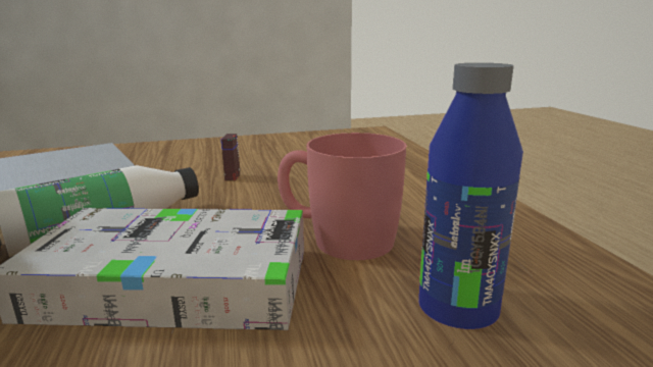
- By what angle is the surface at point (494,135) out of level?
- 67°
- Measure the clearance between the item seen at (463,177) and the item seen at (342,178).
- 4.5 centimeters
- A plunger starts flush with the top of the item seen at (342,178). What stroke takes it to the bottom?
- 8.0 centimeters
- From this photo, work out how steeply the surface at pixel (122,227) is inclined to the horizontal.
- 0°
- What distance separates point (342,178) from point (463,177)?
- 10.1 centimeters
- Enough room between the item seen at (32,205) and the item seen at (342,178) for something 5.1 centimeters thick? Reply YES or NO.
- YES
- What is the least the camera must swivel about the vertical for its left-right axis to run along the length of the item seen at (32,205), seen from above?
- 38°
